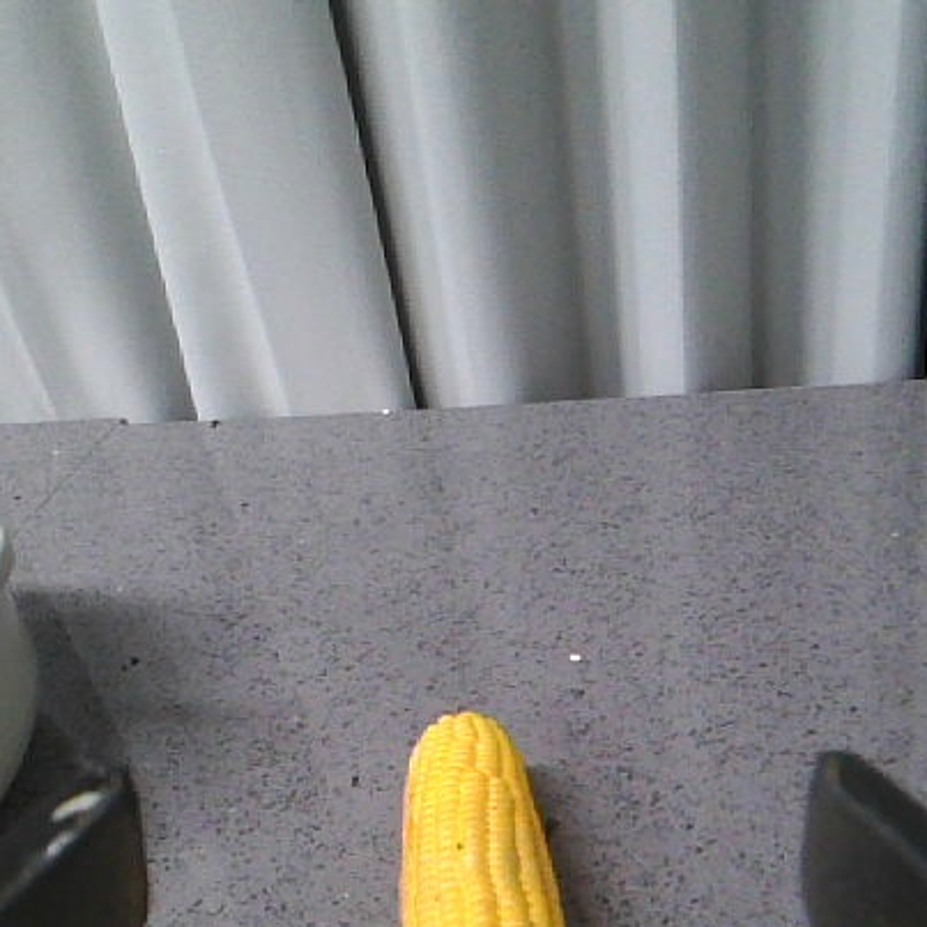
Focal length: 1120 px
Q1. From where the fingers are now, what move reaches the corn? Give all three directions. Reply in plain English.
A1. 0.6 cm right, 14.0 cm down and 15.4 cm forward to reach the corn.

